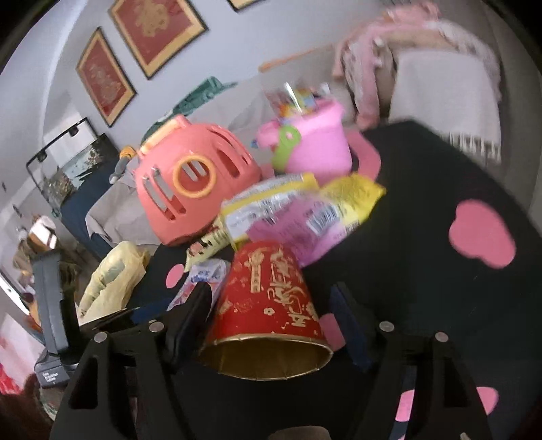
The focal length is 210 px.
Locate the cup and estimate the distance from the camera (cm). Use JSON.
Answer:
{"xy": [268, 287], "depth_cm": 10.3}

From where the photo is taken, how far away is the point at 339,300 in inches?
3.71

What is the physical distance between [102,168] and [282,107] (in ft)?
7.784

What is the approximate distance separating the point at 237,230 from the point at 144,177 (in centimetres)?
17.3

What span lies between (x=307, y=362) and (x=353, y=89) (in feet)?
2.103

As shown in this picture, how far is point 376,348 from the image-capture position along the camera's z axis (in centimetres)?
6.2

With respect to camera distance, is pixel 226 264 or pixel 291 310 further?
pixel 226 264

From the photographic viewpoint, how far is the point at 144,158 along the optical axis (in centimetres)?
27.0

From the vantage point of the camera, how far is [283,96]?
213 millimetres

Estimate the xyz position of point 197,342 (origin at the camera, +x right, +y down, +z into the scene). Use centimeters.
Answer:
(-3.3, 5.2, 8.1)

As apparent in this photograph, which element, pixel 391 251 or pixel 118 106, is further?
pixel 118 106

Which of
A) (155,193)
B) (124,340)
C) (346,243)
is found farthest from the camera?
(155,193)

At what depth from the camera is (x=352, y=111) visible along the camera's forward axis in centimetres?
51.4

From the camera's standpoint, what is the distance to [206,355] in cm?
9.1

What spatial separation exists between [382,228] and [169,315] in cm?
17.0

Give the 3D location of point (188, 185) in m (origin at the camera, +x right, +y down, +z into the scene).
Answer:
(-0.107, -0.059, 0.256)

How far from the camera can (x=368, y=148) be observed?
0.889 feet

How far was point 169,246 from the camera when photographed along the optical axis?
13.59 inches
